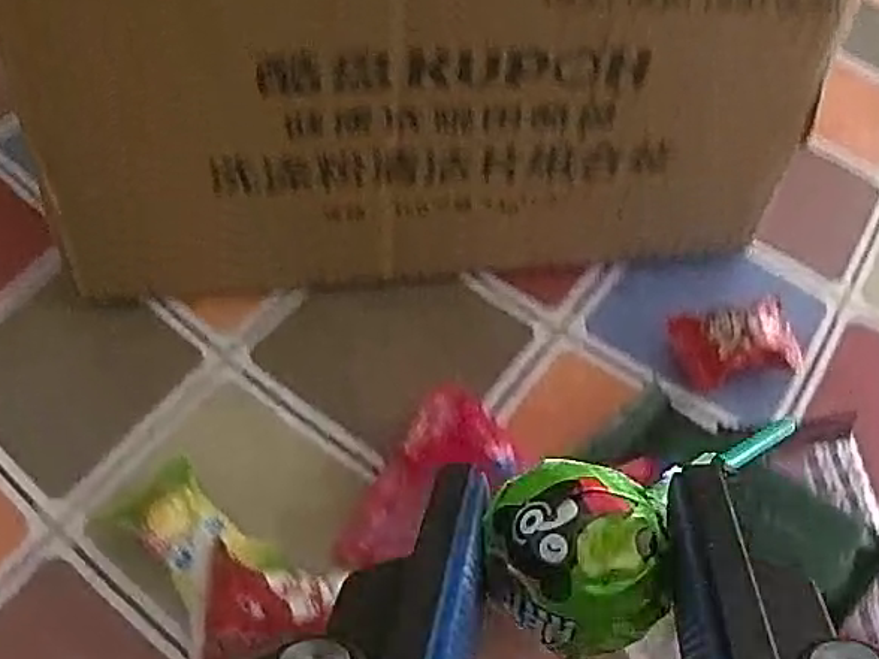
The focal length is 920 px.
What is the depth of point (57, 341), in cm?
25.5
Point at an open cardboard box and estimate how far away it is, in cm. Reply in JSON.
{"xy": [425, 51], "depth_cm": 22.1}
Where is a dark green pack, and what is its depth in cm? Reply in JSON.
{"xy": [799, 529], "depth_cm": 23.3}
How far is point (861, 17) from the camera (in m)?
0.462
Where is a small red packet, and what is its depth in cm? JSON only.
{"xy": [731, 342], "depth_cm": 28.1}
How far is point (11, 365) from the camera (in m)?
0.246
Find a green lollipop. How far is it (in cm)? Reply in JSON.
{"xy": [582, 555], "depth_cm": 10.9}
